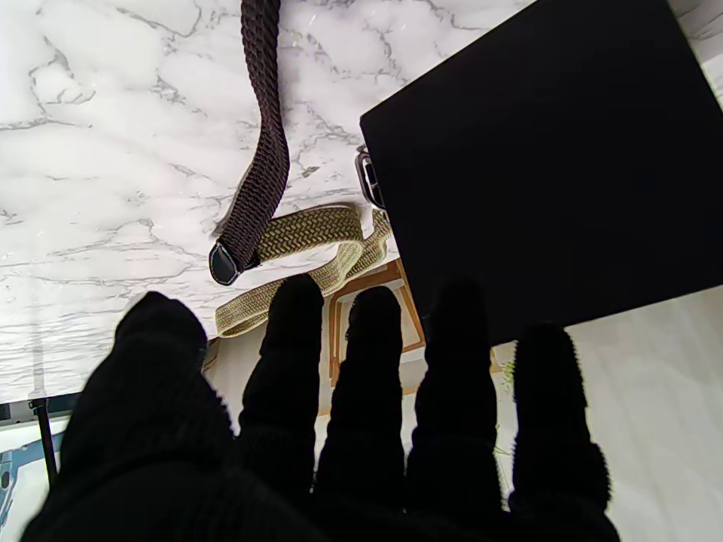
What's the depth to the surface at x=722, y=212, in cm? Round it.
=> Somewhere near 15 centimeters.
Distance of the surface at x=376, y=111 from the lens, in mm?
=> About 234 millimeters from the camera.
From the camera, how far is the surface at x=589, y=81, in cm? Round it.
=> Roughly 18 centimeters.
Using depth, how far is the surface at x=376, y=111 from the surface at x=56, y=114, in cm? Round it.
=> Looks like 15 centimeters.
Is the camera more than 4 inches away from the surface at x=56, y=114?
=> yes
